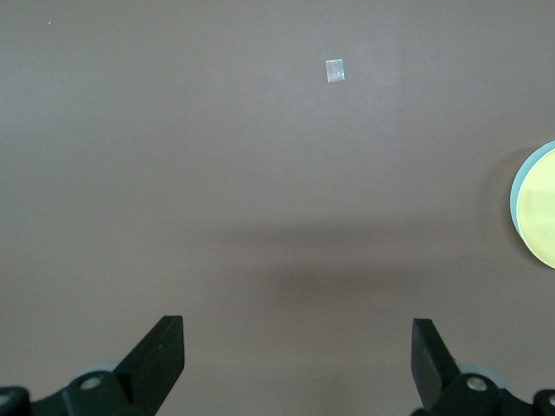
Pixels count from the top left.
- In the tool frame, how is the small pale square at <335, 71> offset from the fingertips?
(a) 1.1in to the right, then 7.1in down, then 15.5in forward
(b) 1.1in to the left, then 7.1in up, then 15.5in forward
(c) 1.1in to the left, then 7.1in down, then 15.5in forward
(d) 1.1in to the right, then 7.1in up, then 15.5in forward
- d
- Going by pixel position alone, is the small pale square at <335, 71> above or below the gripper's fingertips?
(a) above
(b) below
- a
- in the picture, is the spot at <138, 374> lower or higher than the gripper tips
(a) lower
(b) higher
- a
